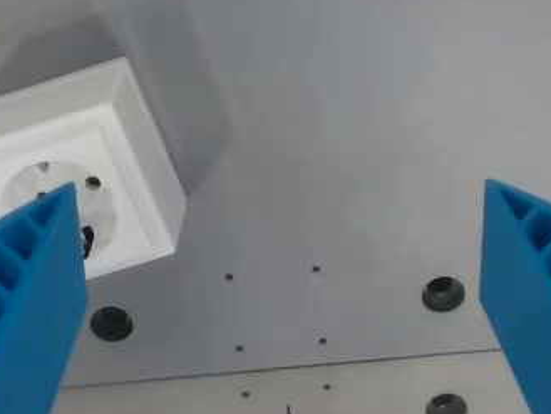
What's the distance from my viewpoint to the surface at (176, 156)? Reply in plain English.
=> 39.3 cm from the camera.
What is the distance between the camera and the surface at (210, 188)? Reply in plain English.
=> 40.0 cm, roughly.
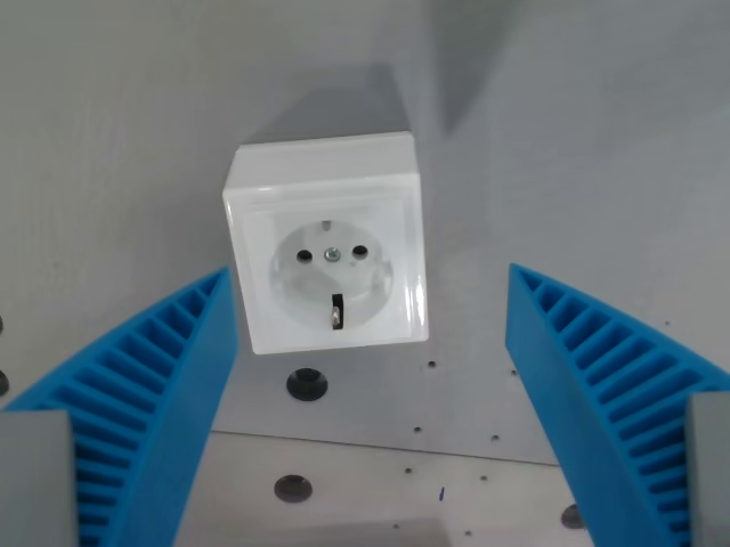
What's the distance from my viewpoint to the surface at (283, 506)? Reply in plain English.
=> 33.3 cm from the camera.
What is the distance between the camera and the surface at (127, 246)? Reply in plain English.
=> 27.0 cm, roughly.
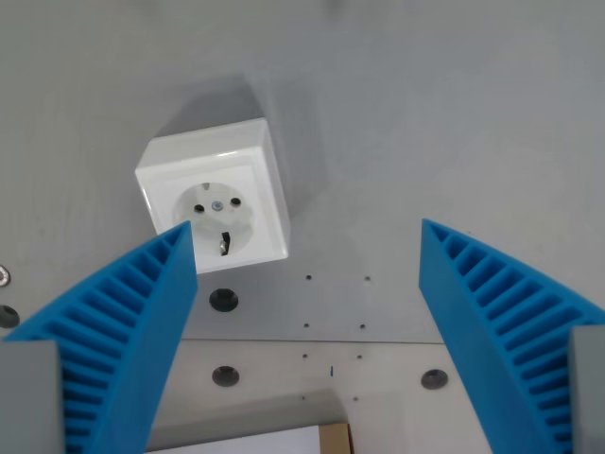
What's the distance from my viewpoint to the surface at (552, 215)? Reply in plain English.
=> 33.5 cm from the camera.
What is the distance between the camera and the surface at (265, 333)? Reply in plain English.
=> 36.8 cm, roughly.
